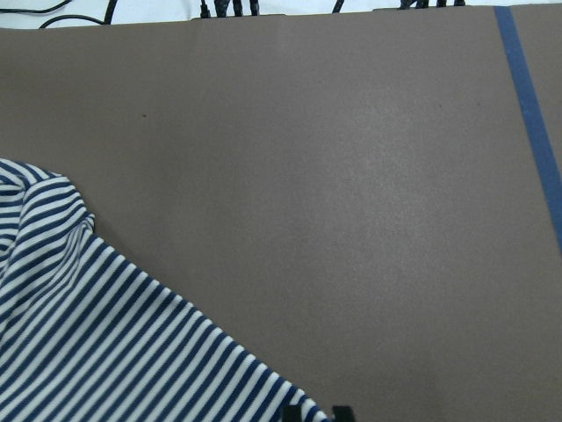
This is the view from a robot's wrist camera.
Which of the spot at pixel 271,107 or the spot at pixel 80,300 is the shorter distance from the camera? the spot at pixel 80,300
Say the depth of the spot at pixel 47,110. 24.5 cm
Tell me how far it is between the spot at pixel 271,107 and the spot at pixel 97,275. 12.8 cm
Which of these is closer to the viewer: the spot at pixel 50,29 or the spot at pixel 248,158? the spot at pixel 248,158
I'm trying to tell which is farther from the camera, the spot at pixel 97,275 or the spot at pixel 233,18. the spot at pixel 233,18
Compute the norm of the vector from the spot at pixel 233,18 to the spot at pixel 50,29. 12.6 cm
